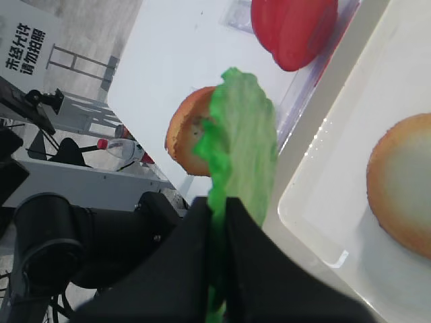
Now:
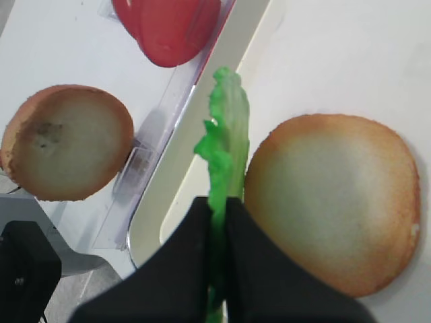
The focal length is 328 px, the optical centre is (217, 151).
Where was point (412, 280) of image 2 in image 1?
out of view
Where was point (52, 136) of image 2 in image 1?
[202, 126]
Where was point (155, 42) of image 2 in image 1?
[286, 52]
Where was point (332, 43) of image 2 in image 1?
out of view
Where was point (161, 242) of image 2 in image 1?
[279, 214]
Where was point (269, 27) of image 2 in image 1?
[385, 35]
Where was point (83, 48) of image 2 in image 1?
[205, 52]
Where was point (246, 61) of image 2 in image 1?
[361, 64]
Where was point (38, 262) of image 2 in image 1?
[171, 224]
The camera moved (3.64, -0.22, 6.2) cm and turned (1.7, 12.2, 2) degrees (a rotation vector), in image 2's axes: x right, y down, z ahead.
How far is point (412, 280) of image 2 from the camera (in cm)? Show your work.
Match in image 1: out of view, so can't triangulate
Estimated depth ≈ 16.2 cm
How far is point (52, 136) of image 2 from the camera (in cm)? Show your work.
Match in image 1: (202, 126)
Lens distortion: small
With the camera's turn undone = (202, 126) rotated by (-1.7, -12.2, -2) degrees = (130, 137)
Disparity in x = 130 - 52 = 78 px
Pixels from centre = 130 - 217 = -87 px
Depth = (focal length × move right - pixels from centre × move ahead) / disparity = (328 × 3.64 - (-87) × 6.2) / 78 = (1193.92 - (-539.4)) / 78 = 1733.32 / 78 = 22.2 cm
